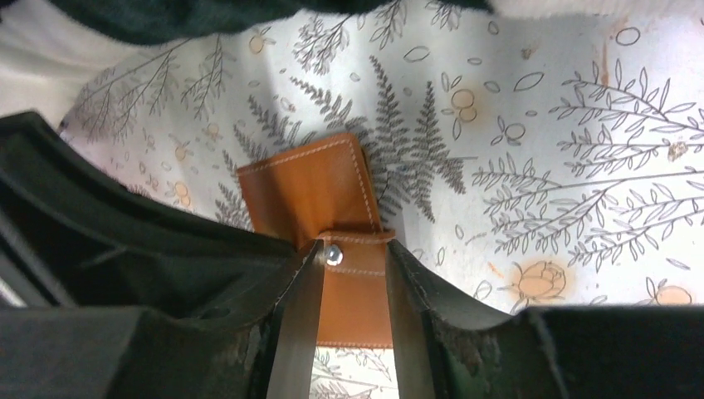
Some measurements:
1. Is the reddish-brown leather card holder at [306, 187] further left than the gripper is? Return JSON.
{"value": true}
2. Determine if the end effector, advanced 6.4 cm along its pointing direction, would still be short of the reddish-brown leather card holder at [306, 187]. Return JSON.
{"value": false}
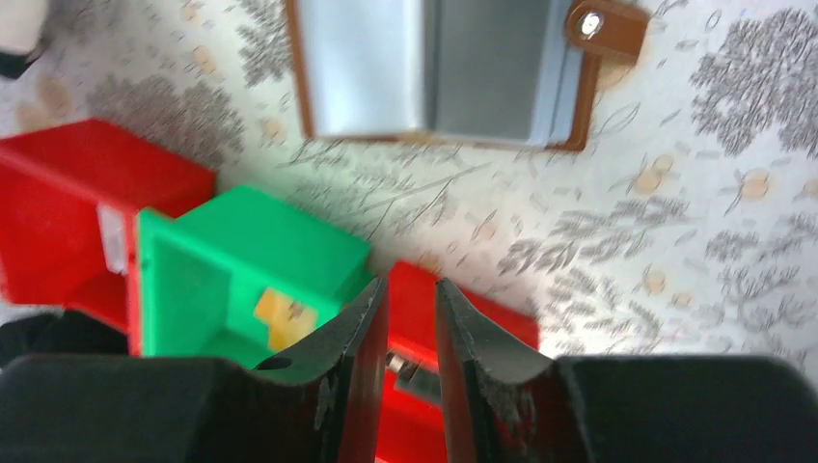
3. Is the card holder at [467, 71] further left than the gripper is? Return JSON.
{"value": false}
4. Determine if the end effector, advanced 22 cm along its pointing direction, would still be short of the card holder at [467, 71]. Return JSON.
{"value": false}
